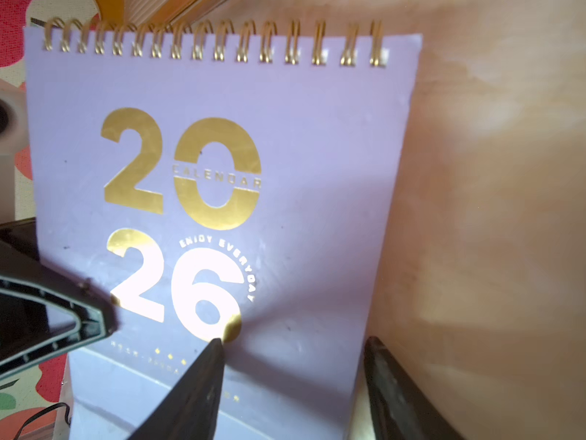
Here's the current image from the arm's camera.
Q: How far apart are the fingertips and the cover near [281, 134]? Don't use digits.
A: Seventy-six millimetres
